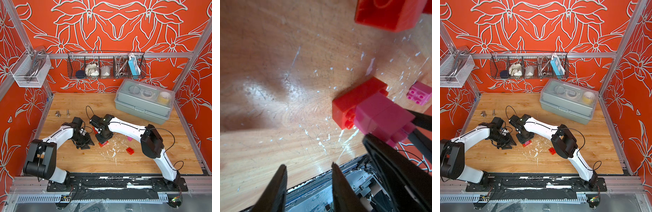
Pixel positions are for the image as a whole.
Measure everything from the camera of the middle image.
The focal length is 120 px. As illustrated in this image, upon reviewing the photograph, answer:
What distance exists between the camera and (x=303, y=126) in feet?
0.416

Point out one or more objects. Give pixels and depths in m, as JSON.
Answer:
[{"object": "loose pink brick", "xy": [420, 93], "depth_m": 0.258}]

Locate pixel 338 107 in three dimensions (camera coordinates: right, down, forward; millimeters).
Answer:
(12, 1, 126)

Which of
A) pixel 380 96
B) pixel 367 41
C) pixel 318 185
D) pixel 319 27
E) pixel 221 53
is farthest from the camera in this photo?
pixel 318 185

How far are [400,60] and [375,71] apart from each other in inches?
1.87

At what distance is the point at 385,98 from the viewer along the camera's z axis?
0.445 feet

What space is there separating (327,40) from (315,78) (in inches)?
1.07

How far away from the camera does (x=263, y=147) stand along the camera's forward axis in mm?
108

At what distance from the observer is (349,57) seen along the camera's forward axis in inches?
4.24

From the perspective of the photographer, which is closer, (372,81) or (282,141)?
(282,141)

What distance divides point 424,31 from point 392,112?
0.111 meters

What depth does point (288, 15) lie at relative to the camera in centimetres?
6.0

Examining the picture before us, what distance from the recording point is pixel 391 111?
5.05 inches

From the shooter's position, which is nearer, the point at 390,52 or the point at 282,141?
the point at 282,141

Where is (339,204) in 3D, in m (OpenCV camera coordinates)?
(0.007, 0.055, 0.075)

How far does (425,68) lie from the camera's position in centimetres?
24.9

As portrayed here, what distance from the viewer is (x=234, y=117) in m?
0.072

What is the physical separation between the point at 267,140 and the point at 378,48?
13.6 cm
